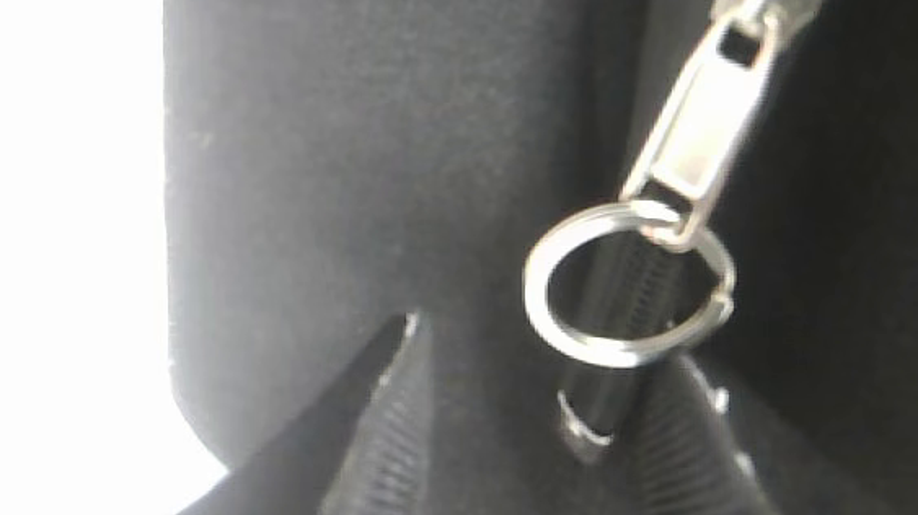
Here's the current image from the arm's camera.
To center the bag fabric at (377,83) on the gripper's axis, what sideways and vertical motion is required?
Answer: Go 24mm left and 42mm up.
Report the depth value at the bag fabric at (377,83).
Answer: It's about 115mm away.
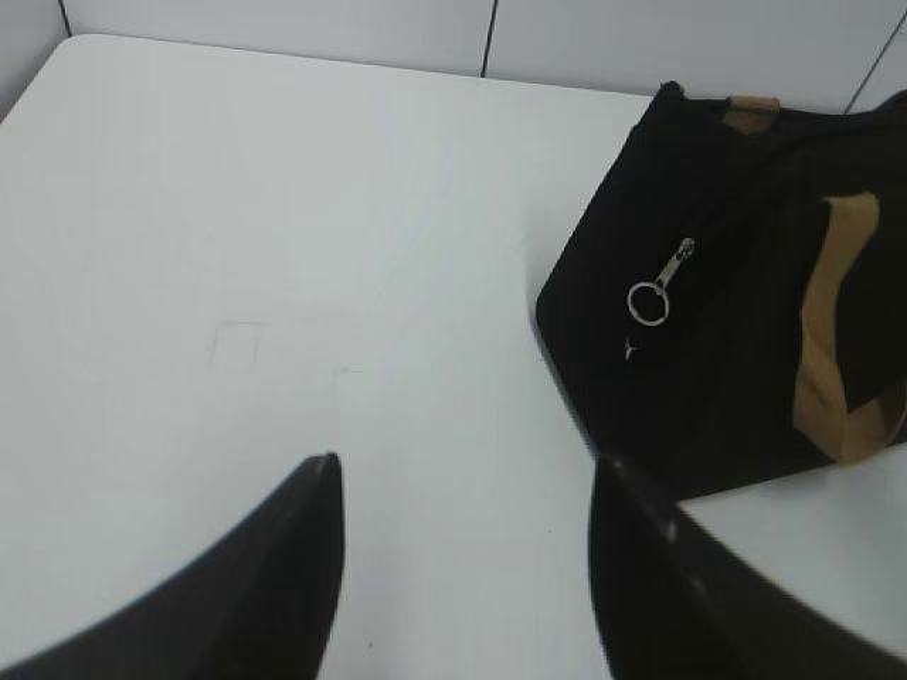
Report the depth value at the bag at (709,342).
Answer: It's about 325mm away.
